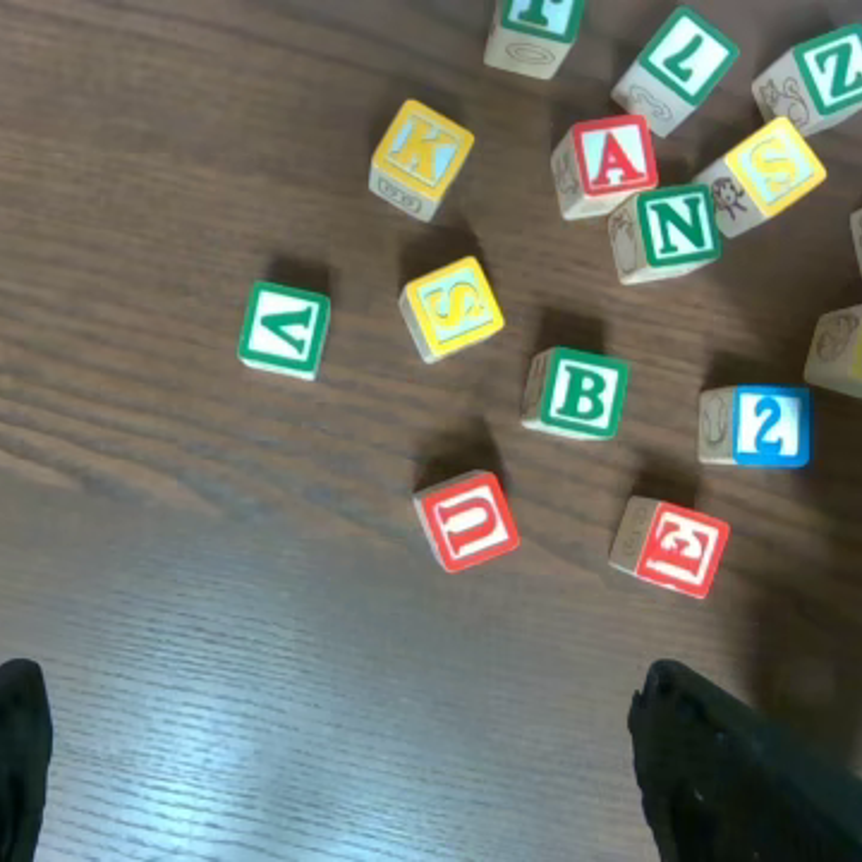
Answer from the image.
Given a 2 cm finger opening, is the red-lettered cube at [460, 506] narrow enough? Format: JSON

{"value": false}

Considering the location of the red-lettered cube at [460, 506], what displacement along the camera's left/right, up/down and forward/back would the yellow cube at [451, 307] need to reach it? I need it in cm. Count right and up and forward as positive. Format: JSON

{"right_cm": 0.3, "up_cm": -7.5, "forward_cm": -0.1}

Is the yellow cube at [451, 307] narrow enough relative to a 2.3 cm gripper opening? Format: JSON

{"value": false}

